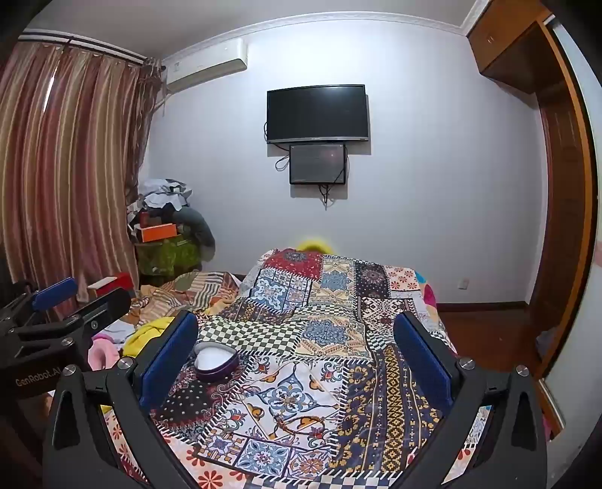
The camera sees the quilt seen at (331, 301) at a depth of 0.801 m.
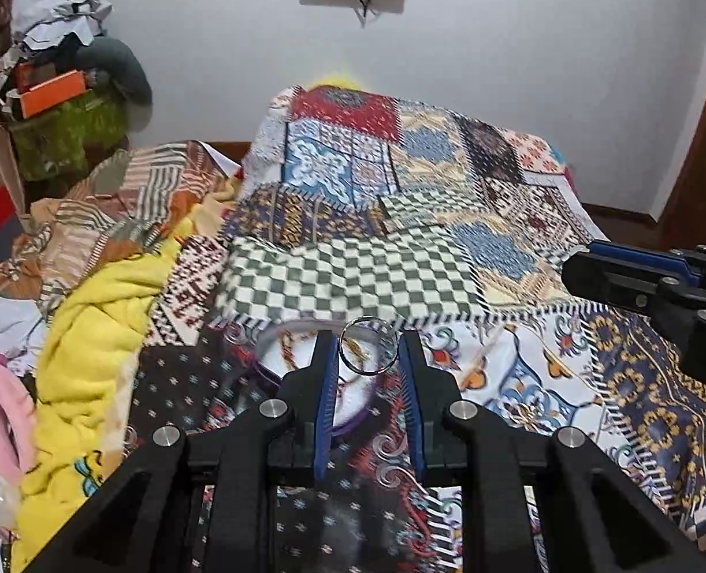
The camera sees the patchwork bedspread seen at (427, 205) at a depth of 0.548 m.
